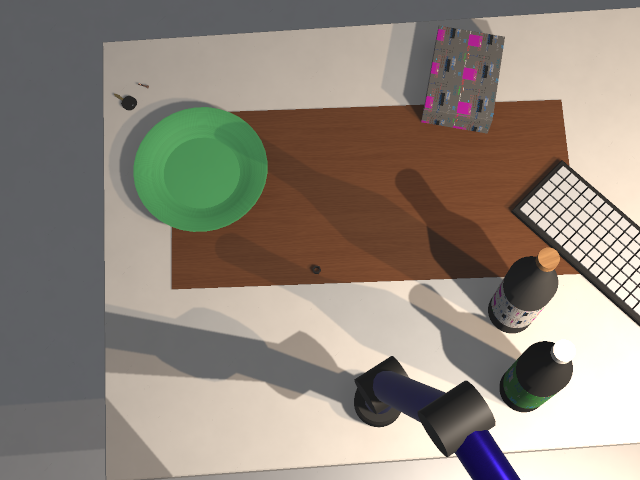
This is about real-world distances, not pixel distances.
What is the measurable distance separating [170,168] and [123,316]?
0.885 feet

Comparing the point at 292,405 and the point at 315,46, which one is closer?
the point at 292,405

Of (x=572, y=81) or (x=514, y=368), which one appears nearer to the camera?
(x=514, y=368)

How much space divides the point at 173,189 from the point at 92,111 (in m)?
0.906

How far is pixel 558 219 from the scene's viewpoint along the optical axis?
1724 millimetres

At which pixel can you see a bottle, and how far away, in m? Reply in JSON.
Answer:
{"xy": [524, 291], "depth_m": 1.489}

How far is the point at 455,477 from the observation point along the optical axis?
7.511 feet

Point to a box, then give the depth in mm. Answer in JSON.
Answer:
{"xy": [463, 79], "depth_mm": 1763}

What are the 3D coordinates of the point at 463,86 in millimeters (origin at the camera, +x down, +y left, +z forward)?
(-264, -247, 1759)

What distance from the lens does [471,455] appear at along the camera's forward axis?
1124 millimetres

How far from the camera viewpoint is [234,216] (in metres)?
1.723

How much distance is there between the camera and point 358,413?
63.44 inches

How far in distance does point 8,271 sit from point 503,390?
52.38 inches

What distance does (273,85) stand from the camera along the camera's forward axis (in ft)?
5.981

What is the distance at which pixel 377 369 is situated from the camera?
147.4 cm

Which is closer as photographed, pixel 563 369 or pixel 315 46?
pixel 563 369

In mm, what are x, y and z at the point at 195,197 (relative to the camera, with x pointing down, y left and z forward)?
(-73, 213, 1752)

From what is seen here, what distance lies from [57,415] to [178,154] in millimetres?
859

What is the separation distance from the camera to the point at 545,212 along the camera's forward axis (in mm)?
1728
